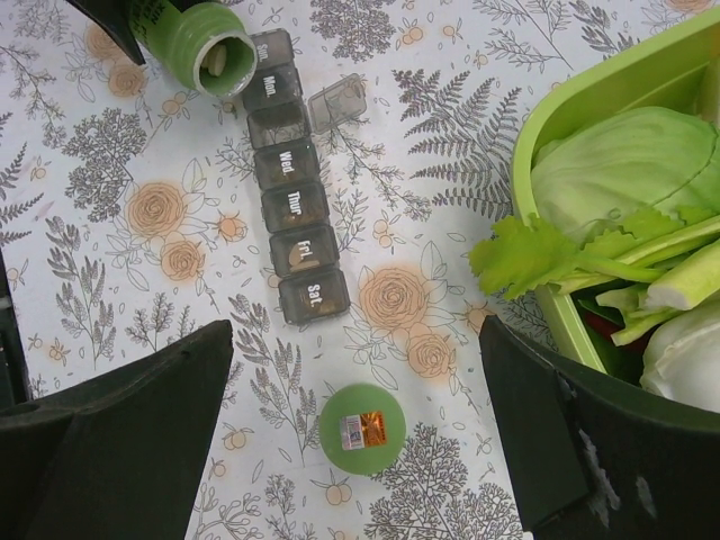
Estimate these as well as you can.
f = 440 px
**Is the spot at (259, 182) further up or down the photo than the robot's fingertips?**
In the photo, the spot at (259, 182) appears further up.

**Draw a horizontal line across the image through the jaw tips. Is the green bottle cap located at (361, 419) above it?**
No.

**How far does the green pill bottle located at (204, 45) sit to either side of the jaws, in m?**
Approximately 0.080 m left.

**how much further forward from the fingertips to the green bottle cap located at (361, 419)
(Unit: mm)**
Around 16 mm forward.

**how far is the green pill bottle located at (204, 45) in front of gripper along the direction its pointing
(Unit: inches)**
About 6.0 in along the axis.

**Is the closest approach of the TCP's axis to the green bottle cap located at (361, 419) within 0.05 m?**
No.

